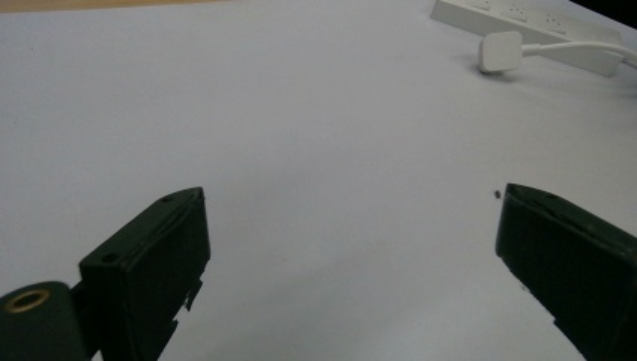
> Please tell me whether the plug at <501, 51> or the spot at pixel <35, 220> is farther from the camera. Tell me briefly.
The plug at <501, 51> is the farther one.
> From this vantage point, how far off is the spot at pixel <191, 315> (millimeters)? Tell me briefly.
That's 146 mm.
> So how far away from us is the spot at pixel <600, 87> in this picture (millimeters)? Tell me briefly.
342 mm from the camera.
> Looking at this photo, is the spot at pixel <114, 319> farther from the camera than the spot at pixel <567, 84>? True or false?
false
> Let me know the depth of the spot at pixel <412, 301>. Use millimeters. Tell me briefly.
Somewhere near 163 mm.
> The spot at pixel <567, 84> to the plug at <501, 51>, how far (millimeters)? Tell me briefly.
Roughly 87 mm.
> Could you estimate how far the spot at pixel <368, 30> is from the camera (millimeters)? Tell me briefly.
Looks like 370 mm.
